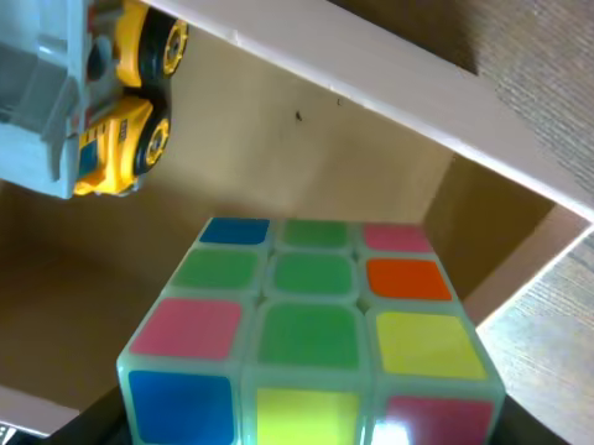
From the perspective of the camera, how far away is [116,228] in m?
0.23

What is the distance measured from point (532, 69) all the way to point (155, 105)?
15.4 centimetres

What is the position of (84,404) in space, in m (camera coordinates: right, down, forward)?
(-0.040, 0.035, 0.075)

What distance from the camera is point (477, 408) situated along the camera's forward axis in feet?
0.21

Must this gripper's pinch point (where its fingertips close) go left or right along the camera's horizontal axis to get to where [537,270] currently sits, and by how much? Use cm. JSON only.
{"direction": "right", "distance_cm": 5.6}

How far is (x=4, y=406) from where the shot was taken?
0.17 meters

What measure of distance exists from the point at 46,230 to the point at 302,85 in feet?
0.56

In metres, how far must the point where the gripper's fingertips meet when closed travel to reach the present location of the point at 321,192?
0.12

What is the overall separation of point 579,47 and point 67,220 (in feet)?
0.85

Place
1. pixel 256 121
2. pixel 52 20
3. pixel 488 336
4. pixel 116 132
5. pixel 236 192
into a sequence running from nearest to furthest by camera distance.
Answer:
pixel 52 20
pixel 116 132
pixel 256 121
pixel 236 192
pixel 488 336

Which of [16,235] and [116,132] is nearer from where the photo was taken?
[116,132]

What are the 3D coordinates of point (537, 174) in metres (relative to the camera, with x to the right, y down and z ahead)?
(0.048, -0.009, 0.079)

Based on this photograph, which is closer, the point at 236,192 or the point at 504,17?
the point at 504,17

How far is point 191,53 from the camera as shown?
170 mm

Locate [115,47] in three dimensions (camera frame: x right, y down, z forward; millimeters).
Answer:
(-59, -57, 129)

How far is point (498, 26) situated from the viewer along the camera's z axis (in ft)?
0.51

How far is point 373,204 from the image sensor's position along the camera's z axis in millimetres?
204

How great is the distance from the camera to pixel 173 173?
205 mm

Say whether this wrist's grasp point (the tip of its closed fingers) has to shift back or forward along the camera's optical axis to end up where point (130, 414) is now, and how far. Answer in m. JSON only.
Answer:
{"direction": "back", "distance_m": 0.026}

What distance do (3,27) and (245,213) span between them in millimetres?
128

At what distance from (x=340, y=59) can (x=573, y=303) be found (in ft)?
0.72

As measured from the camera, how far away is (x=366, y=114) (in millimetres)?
177

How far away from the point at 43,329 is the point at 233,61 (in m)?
0.16

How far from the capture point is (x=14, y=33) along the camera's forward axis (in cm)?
11.1

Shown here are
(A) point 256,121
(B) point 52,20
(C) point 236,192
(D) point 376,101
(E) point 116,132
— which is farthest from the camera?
(C) point 236,192

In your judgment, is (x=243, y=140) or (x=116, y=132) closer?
(x=116, y=132)

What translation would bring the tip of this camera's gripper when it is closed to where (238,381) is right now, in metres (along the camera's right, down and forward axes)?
(-0.008, -0.009, -0.031)
